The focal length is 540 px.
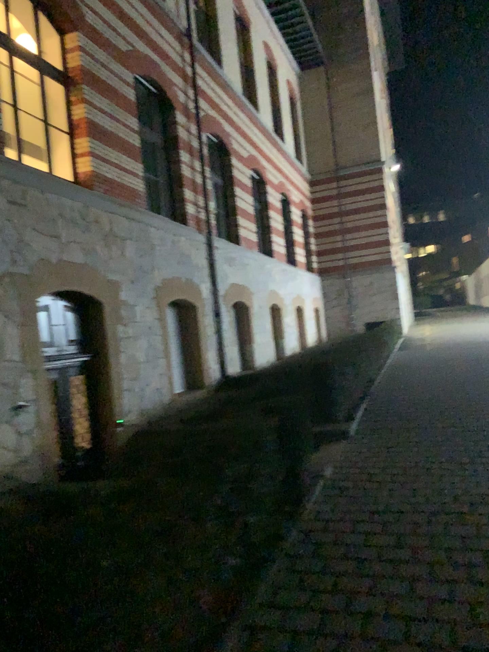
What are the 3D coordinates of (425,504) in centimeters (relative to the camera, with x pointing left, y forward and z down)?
(-135, 402, 137)

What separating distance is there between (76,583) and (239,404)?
8.90 ft

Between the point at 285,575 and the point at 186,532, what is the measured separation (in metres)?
0.85

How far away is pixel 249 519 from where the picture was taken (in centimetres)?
317

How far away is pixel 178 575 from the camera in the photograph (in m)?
2.53

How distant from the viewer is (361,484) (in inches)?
183

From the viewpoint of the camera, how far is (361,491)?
4457 millimetres

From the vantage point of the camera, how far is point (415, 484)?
4492 mm

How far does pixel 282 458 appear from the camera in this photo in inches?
181

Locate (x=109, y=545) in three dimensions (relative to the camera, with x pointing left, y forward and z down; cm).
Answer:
(52, 211, 88)

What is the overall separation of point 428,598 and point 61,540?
1895 millimetres

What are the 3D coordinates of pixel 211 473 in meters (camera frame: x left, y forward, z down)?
(0.17, 2.95, 0.84)

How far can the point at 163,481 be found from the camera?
2588 mm

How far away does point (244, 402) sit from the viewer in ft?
15.2

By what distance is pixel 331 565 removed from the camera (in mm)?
3188
